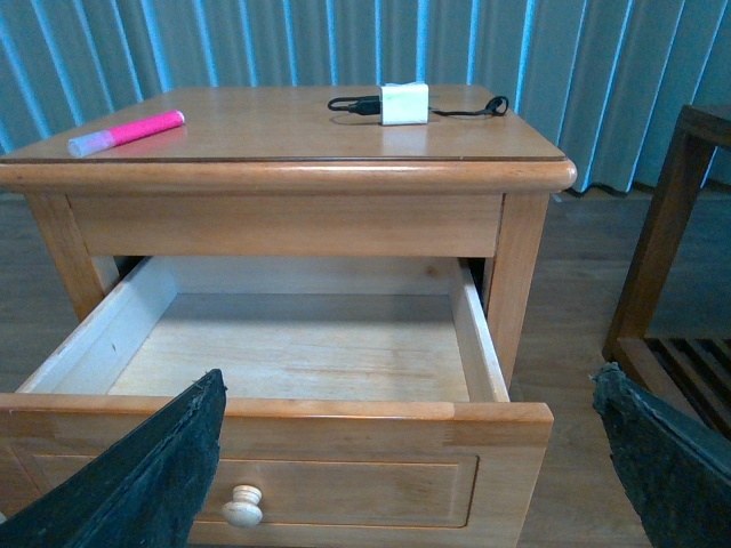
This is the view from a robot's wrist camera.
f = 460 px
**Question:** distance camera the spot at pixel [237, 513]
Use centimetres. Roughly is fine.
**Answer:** ~28 centimetres.

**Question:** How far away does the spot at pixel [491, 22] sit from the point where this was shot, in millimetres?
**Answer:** ~1463 millimetres.

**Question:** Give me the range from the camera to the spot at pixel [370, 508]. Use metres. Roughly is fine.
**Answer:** ~0.30 metres.

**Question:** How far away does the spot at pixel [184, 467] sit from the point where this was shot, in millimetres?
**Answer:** ~80 millimetres.

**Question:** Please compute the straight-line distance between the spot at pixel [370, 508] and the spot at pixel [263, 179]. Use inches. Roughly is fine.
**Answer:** ~10 inches.

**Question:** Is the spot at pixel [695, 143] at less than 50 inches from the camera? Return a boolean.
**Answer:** True

